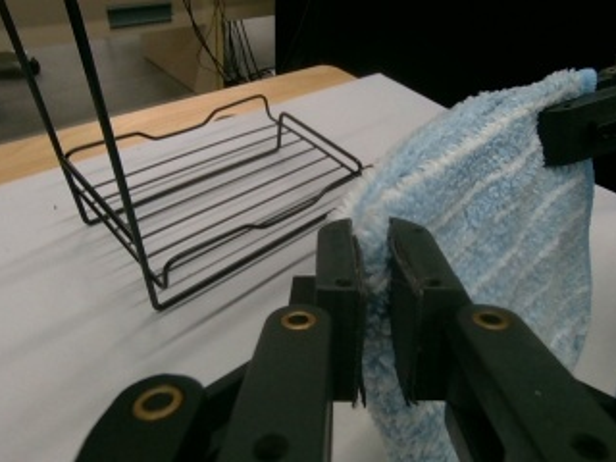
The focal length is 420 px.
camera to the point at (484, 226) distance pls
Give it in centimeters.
13.5
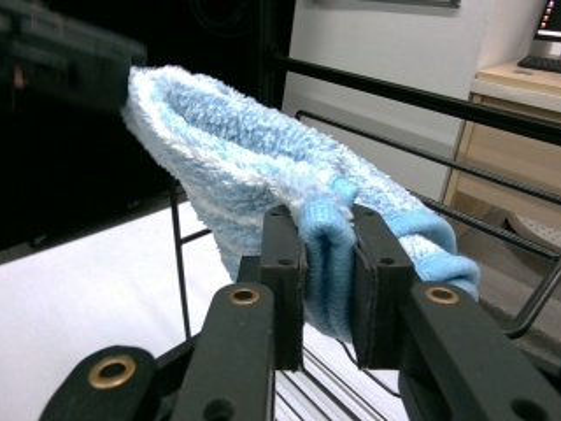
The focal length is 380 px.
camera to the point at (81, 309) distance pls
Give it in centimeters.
45.4
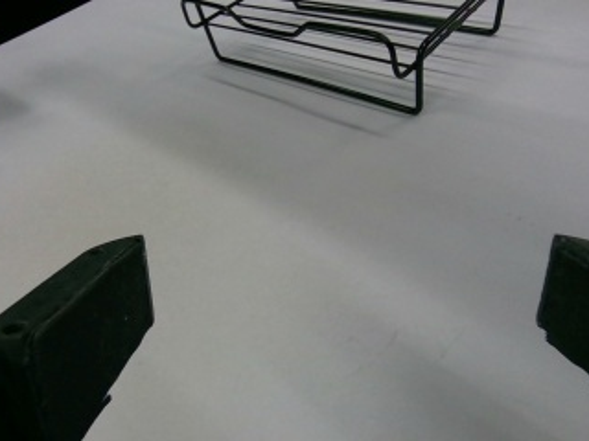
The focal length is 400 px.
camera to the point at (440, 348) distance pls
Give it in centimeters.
14.7
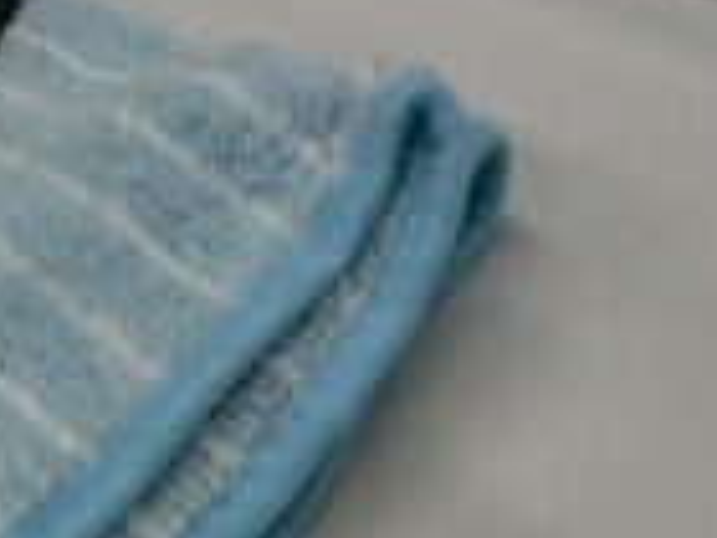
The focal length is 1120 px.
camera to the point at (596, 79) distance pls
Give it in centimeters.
20.1
